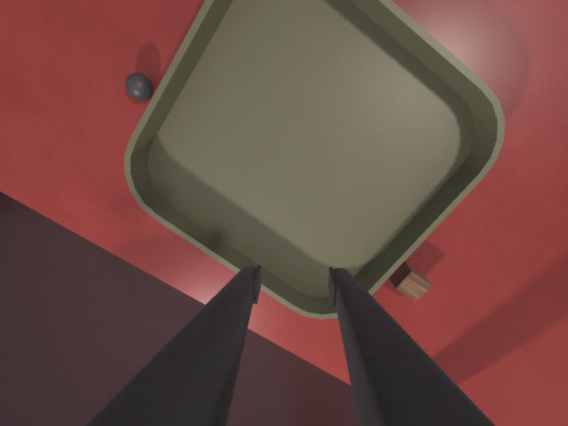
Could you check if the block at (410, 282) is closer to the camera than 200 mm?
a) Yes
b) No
b
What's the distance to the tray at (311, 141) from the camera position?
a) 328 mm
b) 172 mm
a
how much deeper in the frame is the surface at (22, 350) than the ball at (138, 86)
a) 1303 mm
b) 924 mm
a
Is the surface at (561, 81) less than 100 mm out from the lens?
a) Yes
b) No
b
